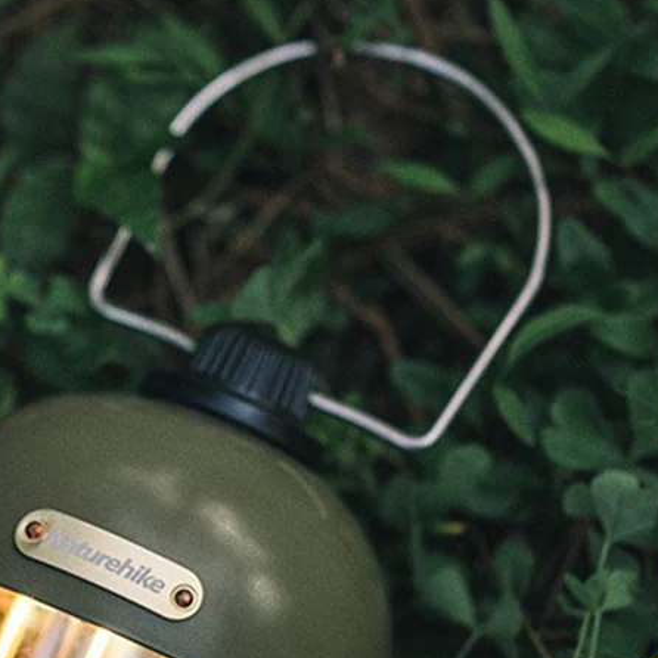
Which is further into the scene, the point at (621, 148) or the metal nameplate at (109, 562)?
The point at (621, 148)

Report the depth value at the black cap at (245, 385).
47.6 centimetres

Find the depth of the lantern dome at (176, 540).
44.4 centimetres

I need to know: is the point at (574, 531) over 30 centimetres from the camera?
Yes

